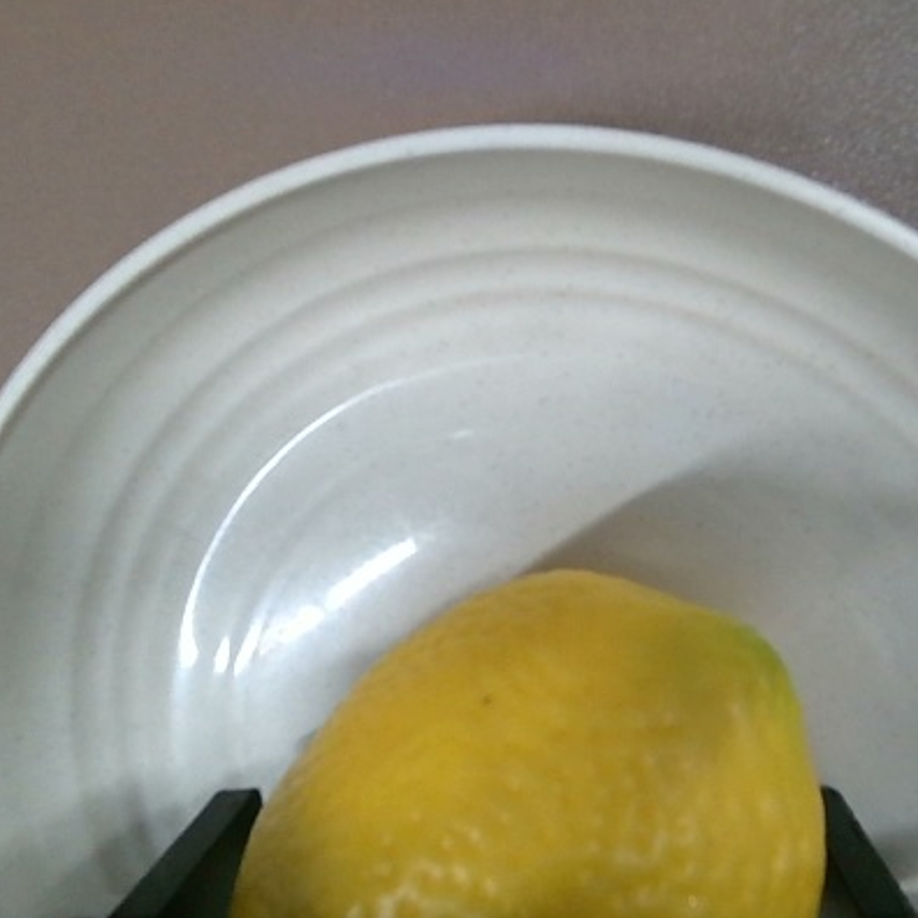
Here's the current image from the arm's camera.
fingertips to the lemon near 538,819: 76 millimetres
